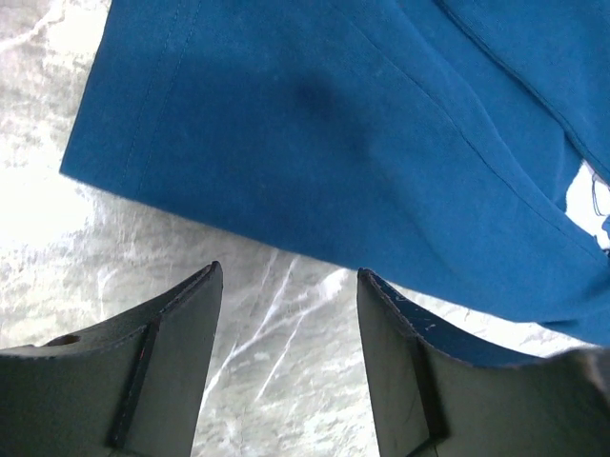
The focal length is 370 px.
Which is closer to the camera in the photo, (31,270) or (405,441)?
(405,441)

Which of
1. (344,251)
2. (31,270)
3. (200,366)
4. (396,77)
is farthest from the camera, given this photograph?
(344,251)

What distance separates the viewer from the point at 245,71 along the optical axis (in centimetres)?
14.7

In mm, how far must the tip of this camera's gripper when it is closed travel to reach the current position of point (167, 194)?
59

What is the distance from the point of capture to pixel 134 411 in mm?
75

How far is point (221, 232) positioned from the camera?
170 millimetres

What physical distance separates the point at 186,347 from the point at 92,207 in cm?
7.7

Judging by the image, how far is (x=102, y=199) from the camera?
0.480ft

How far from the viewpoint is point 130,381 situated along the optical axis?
2.87 inches

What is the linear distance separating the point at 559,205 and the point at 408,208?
12.2cm

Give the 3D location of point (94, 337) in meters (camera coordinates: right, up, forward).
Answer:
(-0.043, -0.022, 0.077)

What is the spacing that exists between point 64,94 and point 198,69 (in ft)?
0.157

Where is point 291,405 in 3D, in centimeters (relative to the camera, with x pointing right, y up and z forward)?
(-0.8, -10.5, 22.4)

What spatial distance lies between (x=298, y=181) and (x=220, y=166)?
3.6 centimetres

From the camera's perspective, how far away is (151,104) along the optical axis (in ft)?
0.456

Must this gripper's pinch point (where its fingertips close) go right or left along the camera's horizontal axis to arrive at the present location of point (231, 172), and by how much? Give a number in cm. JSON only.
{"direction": "left", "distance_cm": 2.5}

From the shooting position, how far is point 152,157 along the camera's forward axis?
14.4 cm

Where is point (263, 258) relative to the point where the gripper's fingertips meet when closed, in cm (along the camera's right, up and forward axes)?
(-1.4, 0.4, 3.3)

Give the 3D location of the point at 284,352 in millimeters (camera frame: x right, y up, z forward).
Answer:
(-11, -68, 208)

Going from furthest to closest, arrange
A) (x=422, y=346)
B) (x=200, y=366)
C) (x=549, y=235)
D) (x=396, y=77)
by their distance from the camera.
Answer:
(x=549, y=235) > (x=396, y=77) > (x=200, y=366) > (x=422, y=346)

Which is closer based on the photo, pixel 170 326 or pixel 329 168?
pixel 170 326

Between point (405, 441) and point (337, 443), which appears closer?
point (405, 441)

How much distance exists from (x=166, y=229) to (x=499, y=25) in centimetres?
18.1

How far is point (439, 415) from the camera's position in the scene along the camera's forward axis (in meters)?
0.061

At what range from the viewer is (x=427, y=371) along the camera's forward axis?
0.066m

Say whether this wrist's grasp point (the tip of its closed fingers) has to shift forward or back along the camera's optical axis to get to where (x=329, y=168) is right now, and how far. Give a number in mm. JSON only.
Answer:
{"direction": "forward", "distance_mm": 26}

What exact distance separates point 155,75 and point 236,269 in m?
0.090
